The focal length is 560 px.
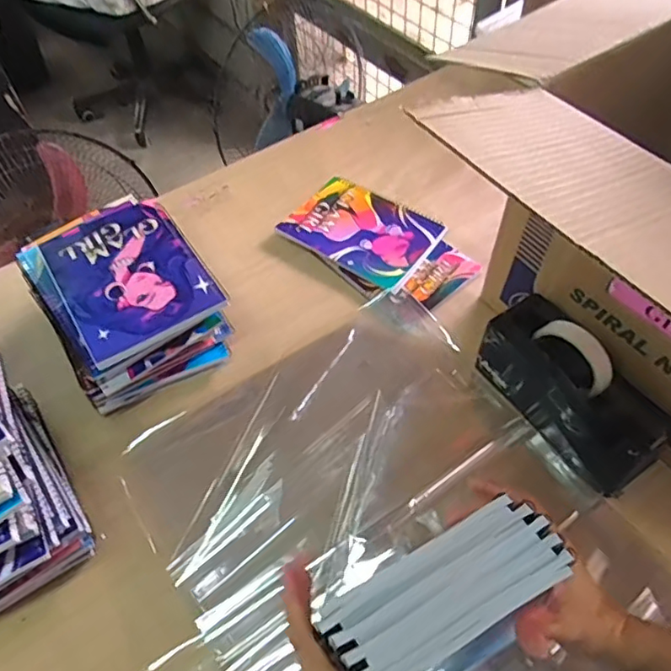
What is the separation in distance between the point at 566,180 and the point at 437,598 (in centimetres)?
29.1

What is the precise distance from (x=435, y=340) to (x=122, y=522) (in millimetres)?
411

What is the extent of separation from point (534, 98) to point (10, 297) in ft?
2.302

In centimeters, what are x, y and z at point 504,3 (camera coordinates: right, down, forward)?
(37.0, -72.6, 122.6)

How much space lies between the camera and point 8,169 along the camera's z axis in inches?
36.54

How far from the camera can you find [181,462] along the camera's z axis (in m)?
0.635

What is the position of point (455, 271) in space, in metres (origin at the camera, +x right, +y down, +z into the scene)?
(0.168, -0.090, 0.783)

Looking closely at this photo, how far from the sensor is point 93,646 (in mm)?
528

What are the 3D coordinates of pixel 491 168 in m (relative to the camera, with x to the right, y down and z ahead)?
(0.104, -0.112, 0.374)

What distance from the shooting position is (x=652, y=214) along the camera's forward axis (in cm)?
38.0

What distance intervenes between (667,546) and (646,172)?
1.284 feet

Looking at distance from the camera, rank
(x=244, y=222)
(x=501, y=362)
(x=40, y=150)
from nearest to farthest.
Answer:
(x=501, y=362) < (x=244, y=222) < (x=40, y=150)

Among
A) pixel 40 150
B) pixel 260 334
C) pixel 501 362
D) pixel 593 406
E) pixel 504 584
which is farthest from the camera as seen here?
pixel 40 150

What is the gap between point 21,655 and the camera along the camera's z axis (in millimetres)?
522

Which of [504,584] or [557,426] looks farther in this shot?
[557,426]

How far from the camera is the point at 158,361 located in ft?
2.017

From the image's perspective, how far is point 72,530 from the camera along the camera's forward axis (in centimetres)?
50.7

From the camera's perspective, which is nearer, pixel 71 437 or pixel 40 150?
pixel 71 437

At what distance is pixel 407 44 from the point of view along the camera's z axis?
5.045 feet

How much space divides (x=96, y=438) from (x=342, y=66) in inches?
67.23

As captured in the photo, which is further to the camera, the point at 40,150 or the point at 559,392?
the point at 40,150

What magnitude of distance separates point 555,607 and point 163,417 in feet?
1.506

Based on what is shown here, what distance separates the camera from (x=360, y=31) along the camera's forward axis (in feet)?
5.592
